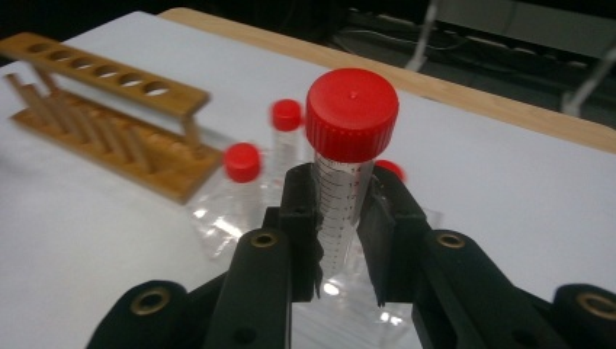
The light wooden test-tube rack near x=166, y=159 is at a depth of 315 millimeters.
The red cap near x=352, y=103 is approximately 17 millimeters in width.
Straight-line distance, the light wooden test-tube rack near x=166, y=159 to the red cap near x=352, y=103: 295 millimeters.
